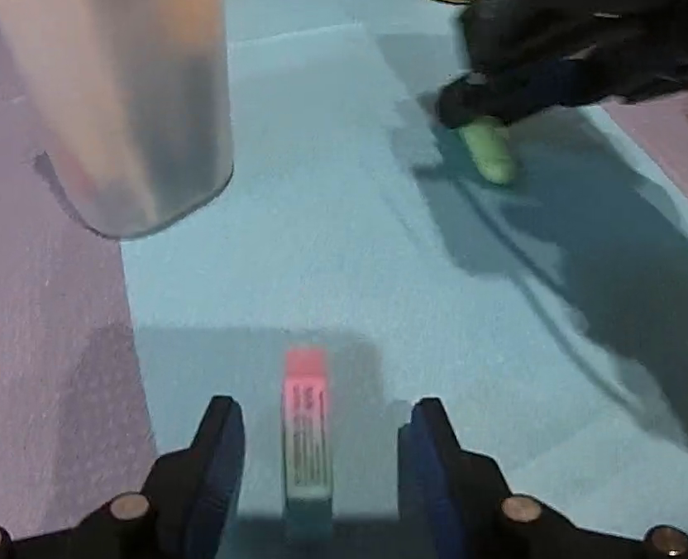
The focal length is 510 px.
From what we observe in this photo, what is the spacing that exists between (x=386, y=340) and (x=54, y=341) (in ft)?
0.346

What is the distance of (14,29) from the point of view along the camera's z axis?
0.102 meters

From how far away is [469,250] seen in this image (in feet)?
0.580

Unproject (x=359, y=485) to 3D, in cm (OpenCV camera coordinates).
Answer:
(0.4, 5.4, 12.5)

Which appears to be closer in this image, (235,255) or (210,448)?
(210,448)

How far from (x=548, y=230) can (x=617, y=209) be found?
0.142 feet

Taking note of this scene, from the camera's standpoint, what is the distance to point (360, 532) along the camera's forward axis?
0.117 meters

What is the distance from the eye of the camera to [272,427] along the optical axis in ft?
0.437

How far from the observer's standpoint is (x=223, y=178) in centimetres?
18.2

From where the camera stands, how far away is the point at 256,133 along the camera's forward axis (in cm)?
20.8

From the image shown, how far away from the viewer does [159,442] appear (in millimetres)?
127

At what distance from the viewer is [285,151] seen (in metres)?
0.202

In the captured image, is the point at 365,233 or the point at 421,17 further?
the point at 421,17

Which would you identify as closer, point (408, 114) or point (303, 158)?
point (303, 158)

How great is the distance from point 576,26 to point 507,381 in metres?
0.105

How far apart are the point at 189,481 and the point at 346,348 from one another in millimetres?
74

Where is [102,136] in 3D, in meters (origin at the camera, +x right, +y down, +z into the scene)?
(-0.071, -0.042, 0.133)
